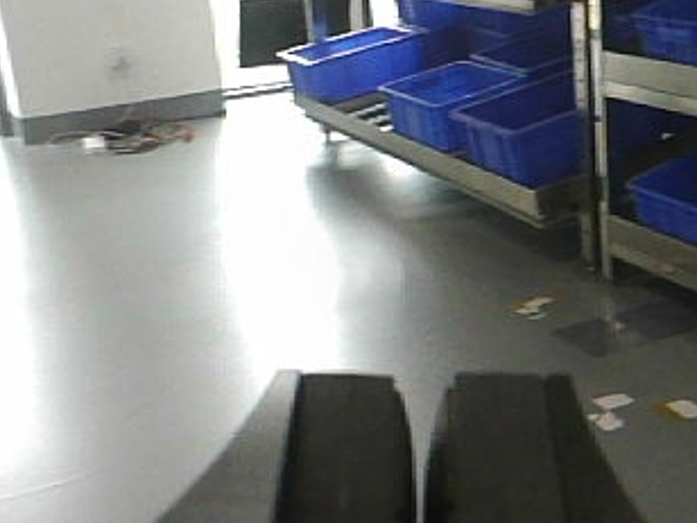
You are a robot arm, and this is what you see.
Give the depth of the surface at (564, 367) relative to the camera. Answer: The camera is 228.7 centimeters from the surface at (564, 367).
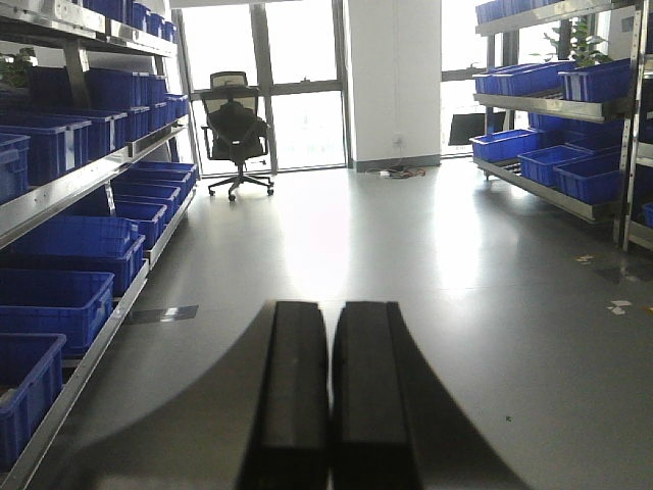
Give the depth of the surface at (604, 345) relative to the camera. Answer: The camera is 180.1 centimeters from the surface at (604, 345).
